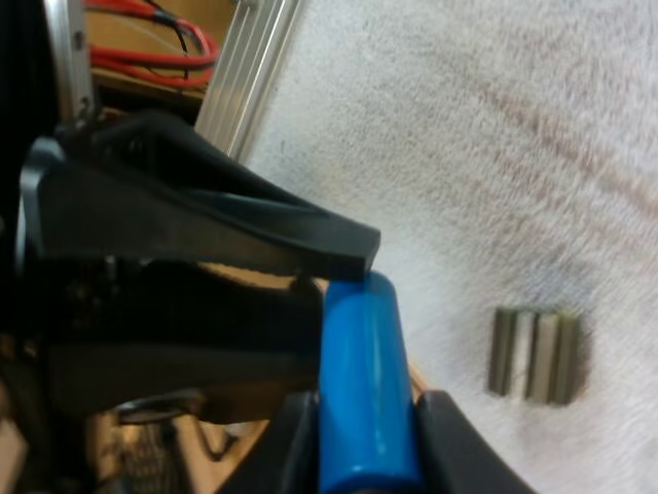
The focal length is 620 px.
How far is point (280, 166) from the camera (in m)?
0.514
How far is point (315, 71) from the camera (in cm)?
48.6
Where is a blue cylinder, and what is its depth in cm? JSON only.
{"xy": [366, 406], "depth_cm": 9.7}
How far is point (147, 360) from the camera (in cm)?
15.1
